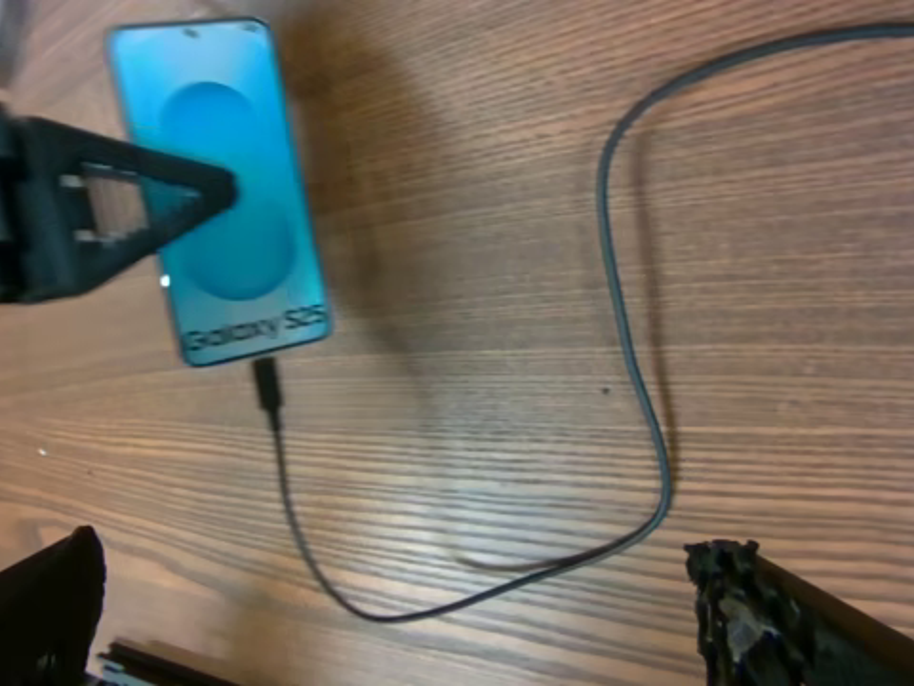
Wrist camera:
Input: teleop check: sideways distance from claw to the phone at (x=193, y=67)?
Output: Left by 8.7 centimeters.
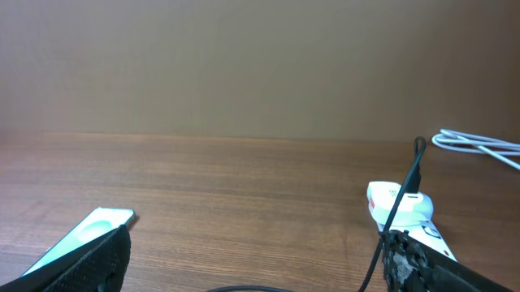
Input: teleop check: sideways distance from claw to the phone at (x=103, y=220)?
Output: Left by 22.0 centimeters.
